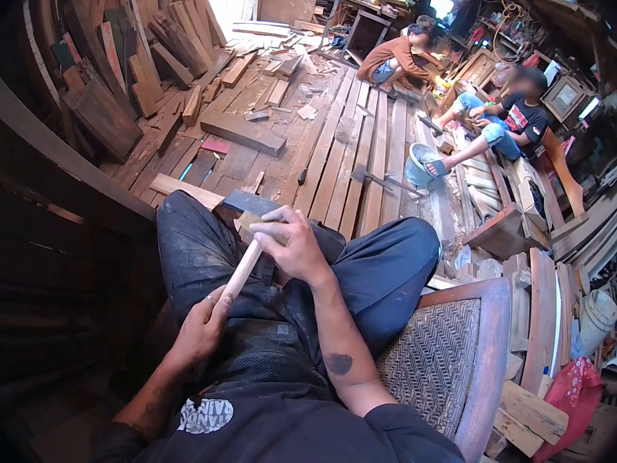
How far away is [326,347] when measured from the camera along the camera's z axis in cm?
38.1

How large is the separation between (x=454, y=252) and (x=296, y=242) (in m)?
1.403

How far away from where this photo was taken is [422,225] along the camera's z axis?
0.447 m

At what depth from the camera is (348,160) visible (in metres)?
1.348

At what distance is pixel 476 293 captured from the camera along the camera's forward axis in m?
0.320

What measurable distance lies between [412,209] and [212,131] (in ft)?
4.631

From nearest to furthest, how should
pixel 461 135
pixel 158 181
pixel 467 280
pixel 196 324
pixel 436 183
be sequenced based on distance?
pixel 196 324 → pixel 467 280 → pixel 158 181 → pixel 436 183 → pixel 461 135

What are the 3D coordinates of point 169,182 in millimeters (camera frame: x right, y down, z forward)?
(-762, -266, 1126)

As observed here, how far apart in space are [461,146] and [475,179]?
1.688 ft

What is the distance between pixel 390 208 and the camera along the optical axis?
130.4 centimetres

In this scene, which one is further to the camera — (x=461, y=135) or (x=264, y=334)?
(x=461, y=135)

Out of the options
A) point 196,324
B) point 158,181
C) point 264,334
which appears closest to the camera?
point 196,324

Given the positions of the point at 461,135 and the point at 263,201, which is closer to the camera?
the point at 263,201

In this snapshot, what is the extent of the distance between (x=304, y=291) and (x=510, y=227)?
4.893 feet

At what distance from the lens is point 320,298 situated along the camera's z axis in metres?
0.383

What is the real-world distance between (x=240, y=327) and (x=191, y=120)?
1.482 metres

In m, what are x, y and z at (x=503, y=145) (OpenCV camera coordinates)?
(1.496, -0.655, 1.269)

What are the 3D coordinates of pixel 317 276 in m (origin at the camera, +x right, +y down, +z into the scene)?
(0.014, 0.073, 0.377)

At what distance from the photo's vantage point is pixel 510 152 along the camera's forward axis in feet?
3.943

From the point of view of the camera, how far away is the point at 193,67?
4.909ft

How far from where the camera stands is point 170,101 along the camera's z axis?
1.387 metres

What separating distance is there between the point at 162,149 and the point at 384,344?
5.042 ft

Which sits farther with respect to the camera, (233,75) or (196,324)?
(233,75)
